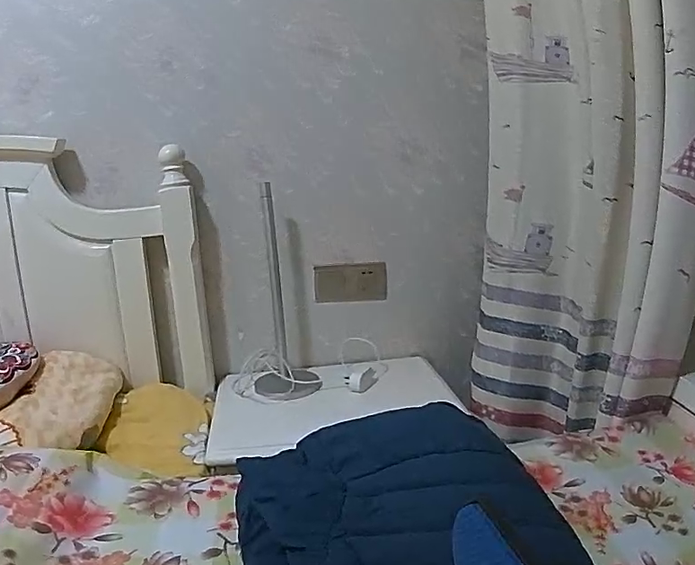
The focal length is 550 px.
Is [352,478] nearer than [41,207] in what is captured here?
Yes

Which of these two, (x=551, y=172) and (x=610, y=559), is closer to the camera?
(x=610, y=559)

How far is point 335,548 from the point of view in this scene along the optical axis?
13.21 inches

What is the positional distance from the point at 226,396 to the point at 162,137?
590mm

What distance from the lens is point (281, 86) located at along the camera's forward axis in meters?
1.17

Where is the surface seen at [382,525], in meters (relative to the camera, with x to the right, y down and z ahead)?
(0.030, 0.164, 0.352)

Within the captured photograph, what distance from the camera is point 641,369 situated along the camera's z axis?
0.65m

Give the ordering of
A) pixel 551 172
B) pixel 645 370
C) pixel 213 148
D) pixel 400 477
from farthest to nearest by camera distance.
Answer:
pixel 213 148, pixel 551 172, pixel 645 370, pixel 400 477

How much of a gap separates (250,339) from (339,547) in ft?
3.15

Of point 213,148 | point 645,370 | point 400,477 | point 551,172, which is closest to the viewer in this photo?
point 400,477

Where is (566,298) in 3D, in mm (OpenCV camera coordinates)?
(411, 20, 975)

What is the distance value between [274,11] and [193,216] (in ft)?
1.65

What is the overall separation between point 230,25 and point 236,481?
0.97 m

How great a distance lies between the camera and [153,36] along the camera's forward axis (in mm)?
1091

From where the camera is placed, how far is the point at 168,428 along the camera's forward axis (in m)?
1.01

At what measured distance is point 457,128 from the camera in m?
1.24

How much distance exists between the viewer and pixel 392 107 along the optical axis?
121.0cm

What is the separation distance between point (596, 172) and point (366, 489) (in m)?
0.67

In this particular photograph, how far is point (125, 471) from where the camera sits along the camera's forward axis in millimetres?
594

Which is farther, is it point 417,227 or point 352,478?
point 417,227

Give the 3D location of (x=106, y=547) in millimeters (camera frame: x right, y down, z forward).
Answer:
(-225, 255, 450)

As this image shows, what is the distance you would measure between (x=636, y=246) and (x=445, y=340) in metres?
0.73

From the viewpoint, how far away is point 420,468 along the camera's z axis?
415mm
